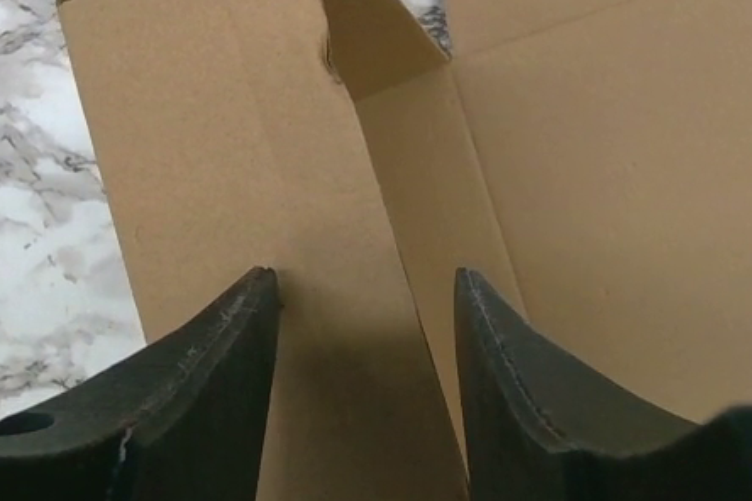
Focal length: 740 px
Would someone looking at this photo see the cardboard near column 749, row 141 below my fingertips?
no

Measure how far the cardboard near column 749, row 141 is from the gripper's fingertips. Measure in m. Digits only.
0.217

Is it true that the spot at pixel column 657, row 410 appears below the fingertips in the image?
yes

